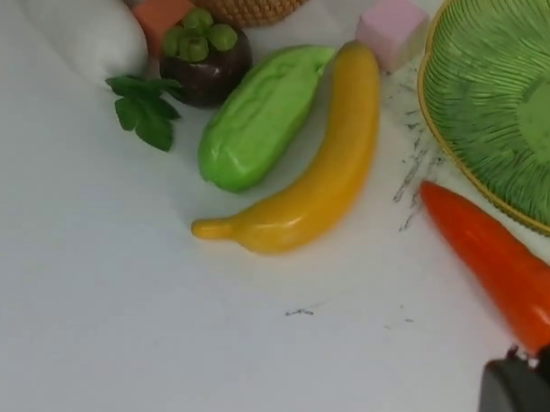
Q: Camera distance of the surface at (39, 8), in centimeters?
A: ~57.8 cm
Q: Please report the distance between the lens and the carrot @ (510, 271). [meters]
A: ~0.468 m
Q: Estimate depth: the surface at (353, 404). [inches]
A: ~17.8 in
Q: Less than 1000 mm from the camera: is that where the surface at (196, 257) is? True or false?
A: true
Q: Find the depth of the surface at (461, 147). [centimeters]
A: ~53.4 cm
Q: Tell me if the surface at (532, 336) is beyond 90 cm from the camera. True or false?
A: false
